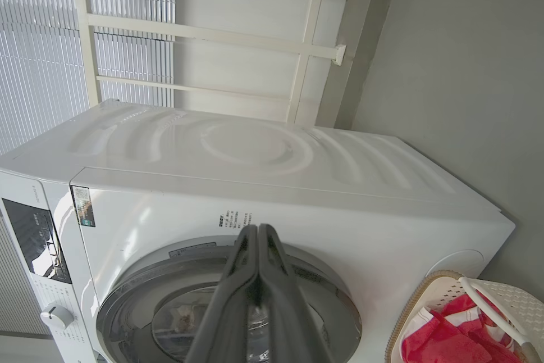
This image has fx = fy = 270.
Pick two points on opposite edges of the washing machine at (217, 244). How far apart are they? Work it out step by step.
Actual span ≈ 79.7 cm
Endpoints: (15, 246), (503, 242)
Span in the image = √((503 - 15)² + (246 - 242)²) = 488 px
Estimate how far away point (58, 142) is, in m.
0.466
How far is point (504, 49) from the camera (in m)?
0.485
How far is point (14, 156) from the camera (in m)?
0.409
